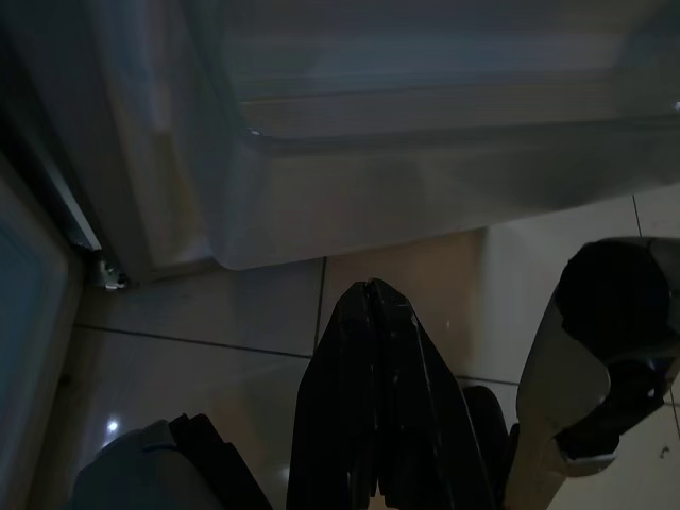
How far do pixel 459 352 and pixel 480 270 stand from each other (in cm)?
13.5

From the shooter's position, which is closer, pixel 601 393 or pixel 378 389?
pixel 378 389

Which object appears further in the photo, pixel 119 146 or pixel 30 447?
pixel 30 447

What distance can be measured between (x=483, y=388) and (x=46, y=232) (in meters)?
0.543

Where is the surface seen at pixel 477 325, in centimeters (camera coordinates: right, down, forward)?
(19.4, 10.8, 62.3)

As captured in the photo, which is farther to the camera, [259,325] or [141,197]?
[259,325]

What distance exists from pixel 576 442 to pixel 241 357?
0.372 m

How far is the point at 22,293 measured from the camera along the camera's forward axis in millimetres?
363

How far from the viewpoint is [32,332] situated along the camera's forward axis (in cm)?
37.6

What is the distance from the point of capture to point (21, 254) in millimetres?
345

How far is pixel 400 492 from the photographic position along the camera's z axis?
0.224ft

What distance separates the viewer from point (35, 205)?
322mm

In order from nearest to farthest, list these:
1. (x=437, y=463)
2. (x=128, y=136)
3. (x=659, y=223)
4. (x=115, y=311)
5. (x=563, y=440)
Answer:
(x=437, y=463) < (x=128, y=136) < (x=563, y=440) < (x=115, y=311) < (x=659, y=223)

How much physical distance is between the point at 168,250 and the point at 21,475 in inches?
9.26

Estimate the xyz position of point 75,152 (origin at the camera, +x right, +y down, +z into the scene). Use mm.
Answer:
(-156, -58, 247)

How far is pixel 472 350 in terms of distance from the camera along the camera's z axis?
607 mm

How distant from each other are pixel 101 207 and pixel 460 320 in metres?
0.480

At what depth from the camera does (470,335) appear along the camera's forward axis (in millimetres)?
614

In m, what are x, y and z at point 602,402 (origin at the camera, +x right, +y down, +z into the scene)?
(0.189, 0.110, 0.309)

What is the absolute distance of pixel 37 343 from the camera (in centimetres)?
38.2

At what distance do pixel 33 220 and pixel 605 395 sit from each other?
446mm

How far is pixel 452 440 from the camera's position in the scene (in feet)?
0.214

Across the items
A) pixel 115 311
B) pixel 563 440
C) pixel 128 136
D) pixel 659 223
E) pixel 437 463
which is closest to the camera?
pixel 437 463
